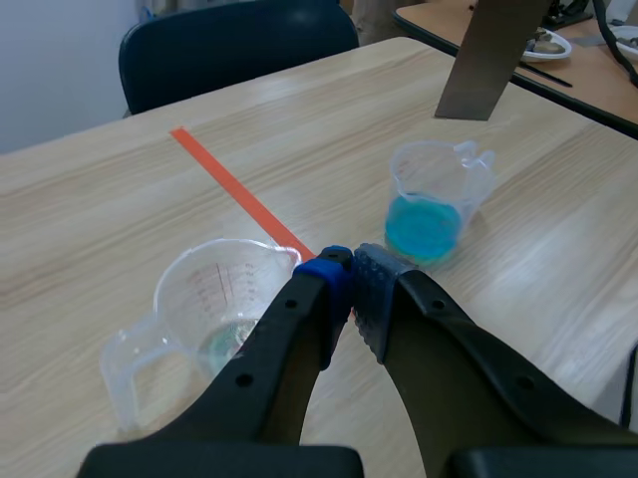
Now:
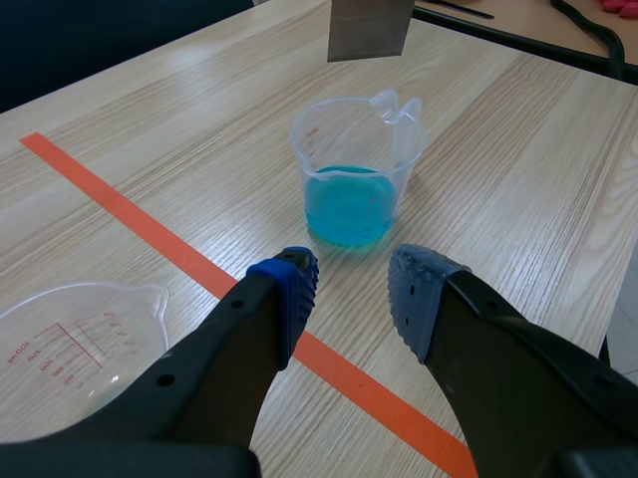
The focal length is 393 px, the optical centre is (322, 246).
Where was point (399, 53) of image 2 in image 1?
[488, 118]
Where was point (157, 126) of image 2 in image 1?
[272, 137]
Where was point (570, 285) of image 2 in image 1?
[596, 323]
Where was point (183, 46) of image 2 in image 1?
[298, 74]
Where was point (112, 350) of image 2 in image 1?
[238, 293]
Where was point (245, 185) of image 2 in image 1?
[338, 195]
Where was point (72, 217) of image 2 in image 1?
[205, 196]
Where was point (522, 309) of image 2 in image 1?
[551, 332]
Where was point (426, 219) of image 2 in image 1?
[481, 248]
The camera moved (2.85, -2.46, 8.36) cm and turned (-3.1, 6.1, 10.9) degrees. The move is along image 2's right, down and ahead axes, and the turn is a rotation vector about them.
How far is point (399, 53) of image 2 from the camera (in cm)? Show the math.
Same point in image 1: (488, 118)
Lens distortion: small
Corrected for the turn = (488, 118) rotated by (3.1, -6.1, -10.9) degrees = (415, 74)
Shift in y = 74 - 53 = 21 px
Pixels from centre = 74 - 246 = -172 px
Depth = (focal length * move down - pixels from centre * move ahead) / shift = (393 * (-2.46) - (-172) * 8.36) / 21 = (-966.78 - (-1437.92)) / 21 = 471.14 / 21 = 22.4 cm
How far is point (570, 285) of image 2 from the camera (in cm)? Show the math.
Same point in image 1: (596, 323)
Lens distortion: small
Corrected for the turn = (596, 323) rotated by (3.1, -6.1, -10.9) degrees = (544, 251)
Shift in y = 251 - 285 = -34 px
Pixels from centre = 251 - 246 = 5 px
Depth = (focal length * move down - pixels from centre * move ahead) / shift = (393 * (-2.46) - 5 * 8.36) / (-34) = (-966.78 - 41.8) / (-34) = -1008.58 / (-34) = 29.7 cm
